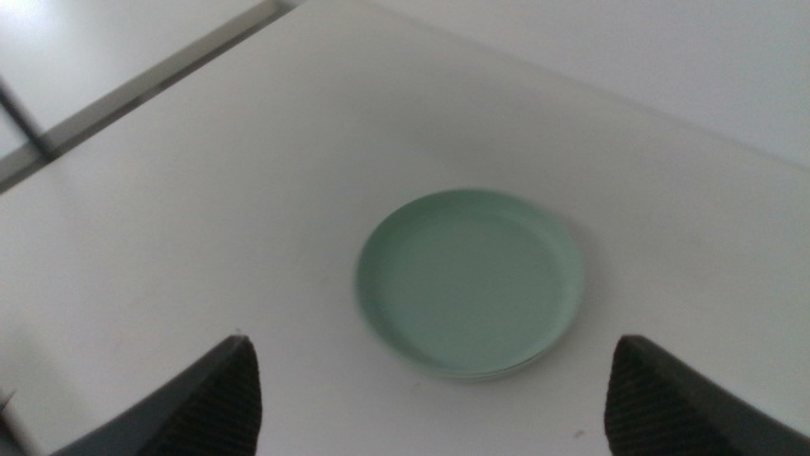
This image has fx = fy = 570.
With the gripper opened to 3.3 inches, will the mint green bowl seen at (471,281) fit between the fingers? no
